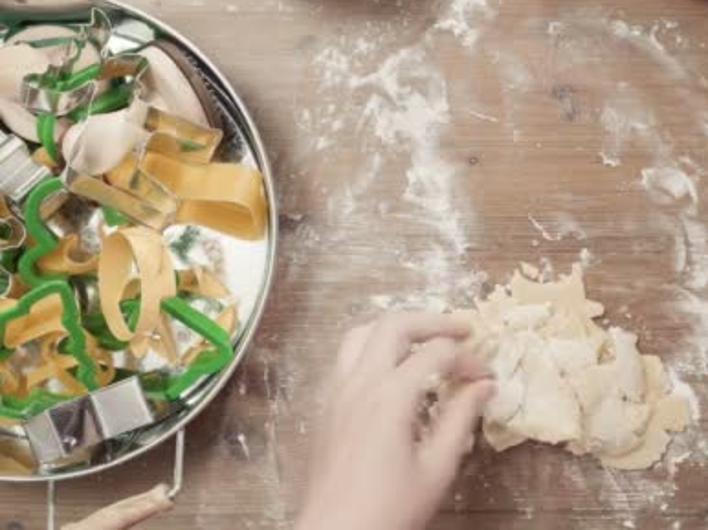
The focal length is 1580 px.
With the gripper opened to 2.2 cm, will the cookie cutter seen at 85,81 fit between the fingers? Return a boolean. false
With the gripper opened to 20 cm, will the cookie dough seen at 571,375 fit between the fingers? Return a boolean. true
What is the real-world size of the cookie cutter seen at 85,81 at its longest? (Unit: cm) ~8.7 cm
